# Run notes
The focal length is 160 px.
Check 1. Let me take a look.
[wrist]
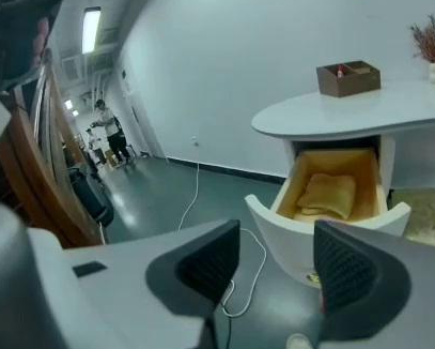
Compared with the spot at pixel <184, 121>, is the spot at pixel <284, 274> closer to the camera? yes
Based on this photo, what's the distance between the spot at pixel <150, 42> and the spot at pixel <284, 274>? 256.2 centimetres or so.
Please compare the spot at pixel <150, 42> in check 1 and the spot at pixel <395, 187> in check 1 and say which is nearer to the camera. That's the spot at pixel <395, 187> in check 1.
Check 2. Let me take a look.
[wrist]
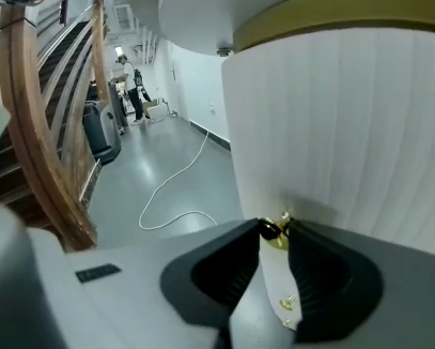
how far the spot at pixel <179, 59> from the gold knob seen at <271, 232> Roughly 309.7 centimetres.
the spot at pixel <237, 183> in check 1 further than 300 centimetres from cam no
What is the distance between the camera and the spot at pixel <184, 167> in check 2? Somewhere near 151.7 centimetres.
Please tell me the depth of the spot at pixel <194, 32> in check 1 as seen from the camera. The spot at pixel <194, 32> in check 1 sits about 106.6 centimetres away.
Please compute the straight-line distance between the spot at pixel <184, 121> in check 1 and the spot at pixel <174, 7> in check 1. approx 120.3 centimetres
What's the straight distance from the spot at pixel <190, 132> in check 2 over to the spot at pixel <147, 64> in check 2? About 496.1 centimetres, straight-line.
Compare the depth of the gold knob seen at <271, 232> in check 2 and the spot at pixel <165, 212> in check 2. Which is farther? the spot at pixel <165, 212> in check 2
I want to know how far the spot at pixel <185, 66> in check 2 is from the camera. About 221.5 centimetres from the camera.
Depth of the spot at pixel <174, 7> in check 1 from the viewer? Depth: 105.9 centimetres.
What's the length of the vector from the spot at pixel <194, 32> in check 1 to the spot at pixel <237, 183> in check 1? roughly 140.8 centimetres
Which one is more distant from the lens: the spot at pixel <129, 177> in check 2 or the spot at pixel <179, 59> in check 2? The spot at pixel <179, 59> in check 2 is further.
